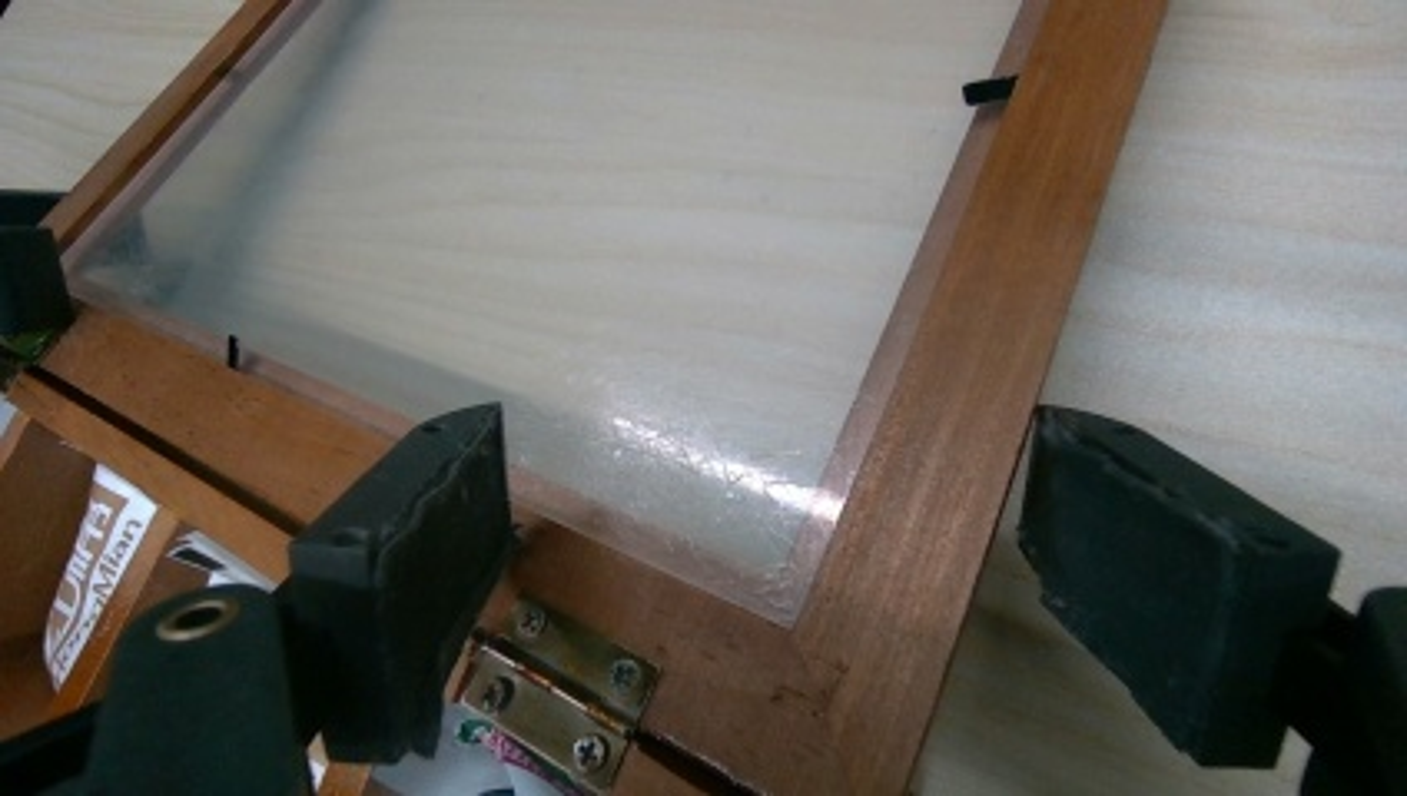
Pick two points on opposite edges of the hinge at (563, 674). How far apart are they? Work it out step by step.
Real span ~ 1.6 cm
Opposite edges: (525, 745), (589, 629)
Span in the image = sqrt((589 - 525)**2 + (745 - 629)**2) = 132 px
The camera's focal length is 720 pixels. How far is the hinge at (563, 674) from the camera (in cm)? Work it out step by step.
Distance = focal length * real span / span in the image = 720 * 1.6 / 132 = 8.7 cm
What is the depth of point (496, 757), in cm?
9.4
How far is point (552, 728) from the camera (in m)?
0.087
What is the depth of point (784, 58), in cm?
17.2
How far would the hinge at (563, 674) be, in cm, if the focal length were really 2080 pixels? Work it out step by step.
Distance = focal length * real span / span in the image = 2080 * 1.6 / 132 = 25.2 cm
